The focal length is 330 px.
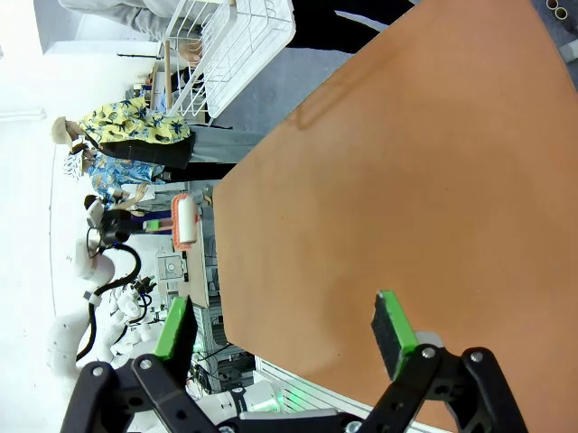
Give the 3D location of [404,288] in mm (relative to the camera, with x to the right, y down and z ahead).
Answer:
(168, 96, 455)

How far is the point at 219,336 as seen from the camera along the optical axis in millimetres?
1838

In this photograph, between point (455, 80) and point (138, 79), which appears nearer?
point (455, 80)

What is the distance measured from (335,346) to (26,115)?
12.769 feet

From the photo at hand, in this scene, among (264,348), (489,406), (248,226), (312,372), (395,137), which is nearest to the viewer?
(489,406)

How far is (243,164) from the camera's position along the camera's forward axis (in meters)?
1.069

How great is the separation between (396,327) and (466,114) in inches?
13.26

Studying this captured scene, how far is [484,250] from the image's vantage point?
33.5cm

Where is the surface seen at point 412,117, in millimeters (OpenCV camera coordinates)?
(175, -150, 429)

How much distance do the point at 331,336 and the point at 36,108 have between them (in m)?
3.858

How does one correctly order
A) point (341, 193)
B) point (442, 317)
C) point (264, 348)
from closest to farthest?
point (442, 317) < point (341, 193) < point (264, 348)

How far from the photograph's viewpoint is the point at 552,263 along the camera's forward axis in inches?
10.06

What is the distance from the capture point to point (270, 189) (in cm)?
87.4

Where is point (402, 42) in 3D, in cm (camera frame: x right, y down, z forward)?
(17.2, -27.6, 42.7)

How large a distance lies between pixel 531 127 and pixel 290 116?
57.5 cm

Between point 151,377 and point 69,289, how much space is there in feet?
11.498

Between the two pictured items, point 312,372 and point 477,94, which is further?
point 312,372

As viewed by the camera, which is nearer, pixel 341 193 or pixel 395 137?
pixel 395 137

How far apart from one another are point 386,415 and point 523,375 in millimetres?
329

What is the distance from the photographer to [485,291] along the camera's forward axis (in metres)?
0.331

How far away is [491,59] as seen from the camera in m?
0.300

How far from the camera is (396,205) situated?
1.531 ft

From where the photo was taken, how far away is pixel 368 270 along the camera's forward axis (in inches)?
20.80
